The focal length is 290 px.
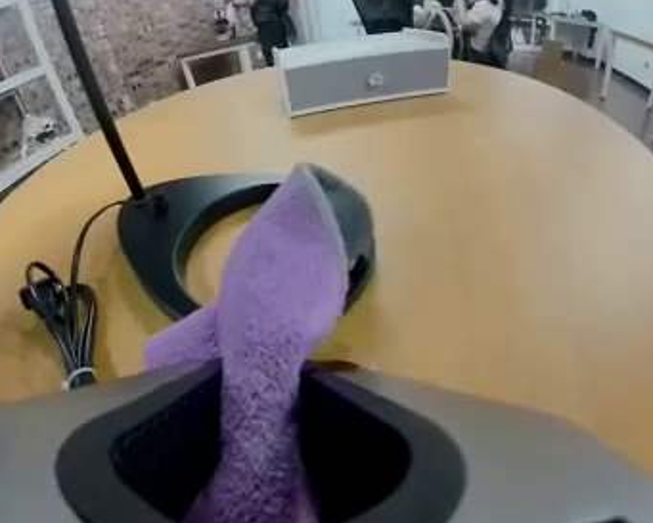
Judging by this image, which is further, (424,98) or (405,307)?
(424,98)

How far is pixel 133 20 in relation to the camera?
1.60m

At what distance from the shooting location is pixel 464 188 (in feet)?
0.73

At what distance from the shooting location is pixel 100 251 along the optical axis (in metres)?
0.20

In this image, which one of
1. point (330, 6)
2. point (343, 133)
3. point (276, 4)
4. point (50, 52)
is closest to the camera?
point (343, 133)

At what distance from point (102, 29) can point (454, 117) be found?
2.75 meters

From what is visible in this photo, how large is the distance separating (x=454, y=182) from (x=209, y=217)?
0.662ft

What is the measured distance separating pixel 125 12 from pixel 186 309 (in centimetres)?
299.0

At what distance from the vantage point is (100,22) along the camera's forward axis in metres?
1.34

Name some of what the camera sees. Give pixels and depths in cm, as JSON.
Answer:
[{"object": "purple cloth", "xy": [272, 309], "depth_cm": 9.7}]

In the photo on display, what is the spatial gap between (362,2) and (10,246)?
218.7 cm

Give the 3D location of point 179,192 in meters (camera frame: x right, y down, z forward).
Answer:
(-0.124, -0.057, 0.217)

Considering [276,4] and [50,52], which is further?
[276,4]

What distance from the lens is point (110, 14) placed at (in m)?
1.39

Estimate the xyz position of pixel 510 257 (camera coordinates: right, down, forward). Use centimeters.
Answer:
(11.5, 0.0, 17.4)

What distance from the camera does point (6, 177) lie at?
2.655 ft

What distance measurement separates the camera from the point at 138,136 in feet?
1.36

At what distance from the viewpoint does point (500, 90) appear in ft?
1.26
